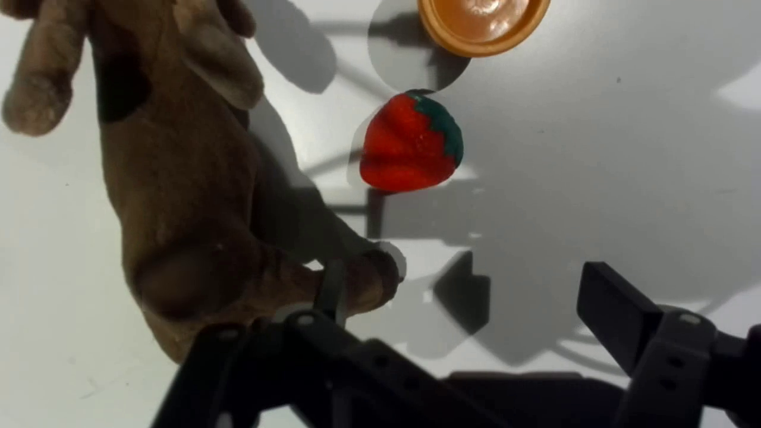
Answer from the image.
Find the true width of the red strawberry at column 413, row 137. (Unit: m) 0.04
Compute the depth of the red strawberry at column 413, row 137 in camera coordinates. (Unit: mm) 190
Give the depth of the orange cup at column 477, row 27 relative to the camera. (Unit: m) 0.17
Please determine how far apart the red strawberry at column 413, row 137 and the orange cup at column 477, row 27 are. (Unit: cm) 5
